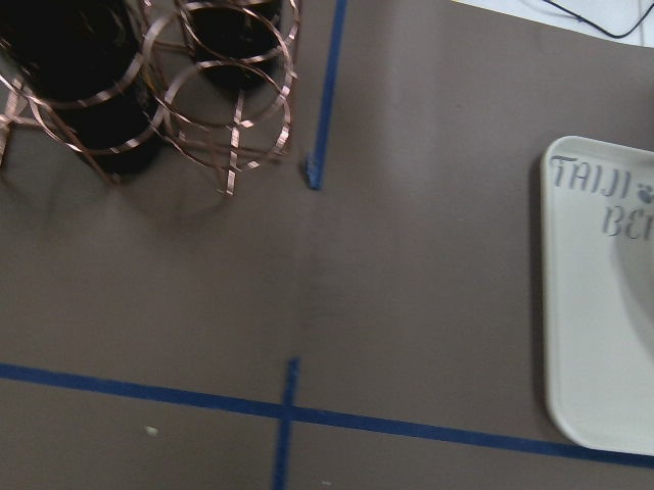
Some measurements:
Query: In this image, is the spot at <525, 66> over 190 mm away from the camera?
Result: Yes
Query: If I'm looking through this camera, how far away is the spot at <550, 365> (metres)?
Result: 0.382 m
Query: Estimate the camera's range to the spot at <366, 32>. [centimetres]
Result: 44.6 cm
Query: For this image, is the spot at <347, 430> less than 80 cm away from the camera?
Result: Yes
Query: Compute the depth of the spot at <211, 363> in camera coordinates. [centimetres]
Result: 35.3 cm
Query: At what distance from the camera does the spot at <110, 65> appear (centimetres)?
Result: 26.8 cm
